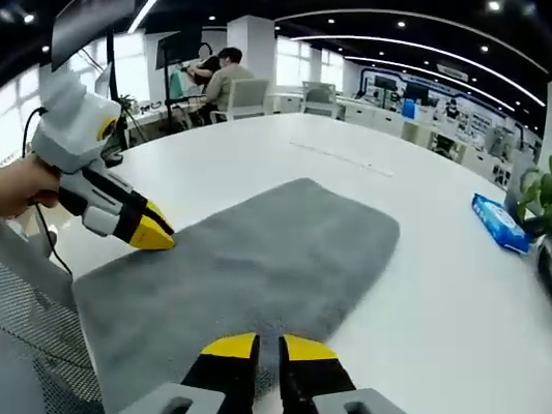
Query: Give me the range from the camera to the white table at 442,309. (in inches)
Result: Approximately 6.2 inches.
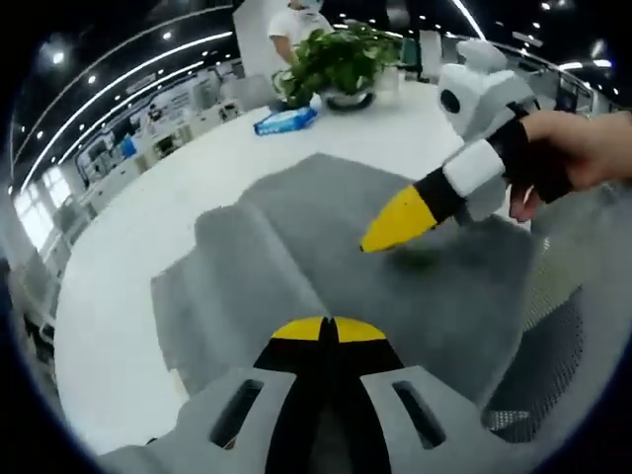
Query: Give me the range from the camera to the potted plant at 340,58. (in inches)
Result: Approximately 16.8 inches.
